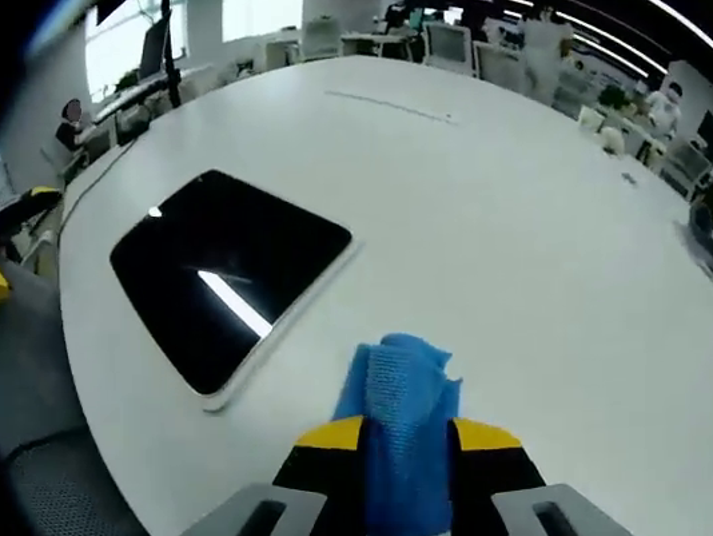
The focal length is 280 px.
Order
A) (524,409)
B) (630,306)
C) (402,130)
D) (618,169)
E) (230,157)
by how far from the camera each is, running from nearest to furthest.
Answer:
(524,409) < (630,306) < (230,157) < (402,130) < (618,169)

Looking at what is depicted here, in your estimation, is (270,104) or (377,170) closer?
(377,170)

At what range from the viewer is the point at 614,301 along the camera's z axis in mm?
175

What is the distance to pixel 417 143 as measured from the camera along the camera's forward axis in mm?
331

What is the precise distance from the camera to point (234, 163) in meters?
0.303

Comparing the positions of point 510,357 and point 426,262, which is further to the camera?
point 426,262

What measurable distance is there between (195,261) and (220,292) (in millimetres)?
45

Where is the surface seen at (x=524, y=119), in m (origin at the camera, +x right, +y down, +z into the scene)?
(0.356, -0.347, 0.488)

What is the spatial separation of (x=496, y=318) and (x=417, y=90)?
0.572 metres

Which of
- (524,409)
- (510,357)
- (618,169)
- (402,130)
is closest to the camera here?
(524,409)

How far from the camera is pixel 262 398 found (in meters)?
0.138

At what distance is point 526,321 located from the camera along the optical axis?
166mm

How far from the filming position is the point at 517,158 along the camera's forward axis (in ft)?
1.089

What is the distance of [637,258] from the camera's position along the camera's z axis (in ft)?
0.705

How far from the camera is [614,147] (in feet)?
1.591

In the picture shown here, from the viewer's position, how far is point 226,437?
0.401ft

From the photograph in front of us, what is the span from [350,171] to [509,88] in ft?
5.517

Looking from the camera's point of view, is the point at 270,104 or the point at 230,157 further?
the point at 270,104

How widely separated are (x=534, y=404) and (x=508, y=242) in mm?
138

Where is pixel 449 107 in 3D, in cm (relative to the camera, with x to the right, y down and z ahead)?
(16.4, -31.4, 45.9)

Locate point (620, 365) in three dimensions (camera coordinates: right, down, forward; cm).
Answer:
(20.1, 7.1, 13.6)

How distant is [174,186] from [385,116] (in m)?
0.316

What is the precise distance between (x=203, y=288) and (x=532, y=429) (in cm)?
23.2
